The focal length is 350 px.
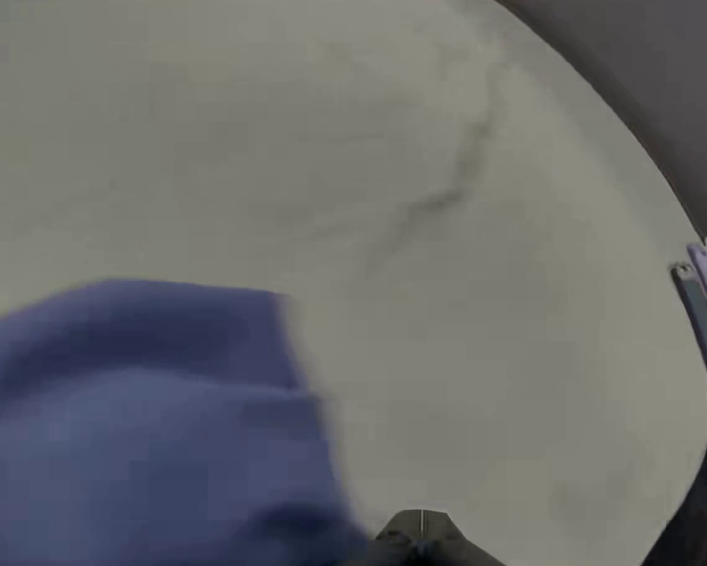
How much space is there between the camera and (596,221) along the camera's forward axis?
0.269 meters

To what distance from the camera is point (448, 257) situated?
0.596ft

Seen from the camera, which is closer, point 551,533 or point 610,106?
point 551,533

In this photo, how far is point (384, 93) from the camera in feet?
0.800

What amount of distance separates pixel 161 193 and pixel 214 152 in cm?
3.6

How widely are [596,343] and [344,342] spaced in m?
0.168

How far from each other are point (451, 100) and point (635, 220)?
25.2 cm

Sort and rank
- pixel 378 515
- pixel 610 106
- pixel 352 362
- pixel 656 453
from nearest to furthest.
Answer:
pixel 378 515 < pixel 352 362 < pixel 656 453 < pixel 610 106

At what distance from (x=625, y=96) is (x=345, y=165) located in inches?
29.03

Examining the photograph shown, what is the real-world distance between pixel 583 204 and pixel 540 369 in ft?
0.639

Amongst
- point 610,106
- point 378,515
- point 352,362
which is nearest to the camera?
point 378,515

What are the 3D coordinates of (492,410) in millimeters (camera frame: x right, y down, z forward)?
(63, 58, 145)

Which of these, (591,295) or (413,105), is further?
(413,105)

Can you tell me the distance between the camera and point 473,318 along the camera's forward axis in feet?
0.548

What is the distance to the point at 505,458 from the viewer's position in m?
0.135

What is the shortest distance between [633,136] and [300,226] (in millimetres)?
738

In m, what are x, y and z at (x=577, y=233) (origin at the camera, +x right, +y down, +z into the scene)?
(0.174, -0.048, 0.244)

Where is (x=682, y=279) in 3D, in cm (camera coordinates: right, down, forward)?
(37.8, -2.8, 29.4)

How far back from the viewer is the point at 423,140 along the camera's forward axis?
227mm

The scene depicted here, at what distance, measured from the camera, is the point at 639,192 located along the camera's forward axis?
0.373 m

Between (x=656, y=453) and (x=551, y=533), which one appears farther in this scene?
(x=656, y=453)

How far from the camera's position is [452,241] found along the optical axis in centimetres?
18.8

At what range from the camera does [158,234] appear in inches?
5.57
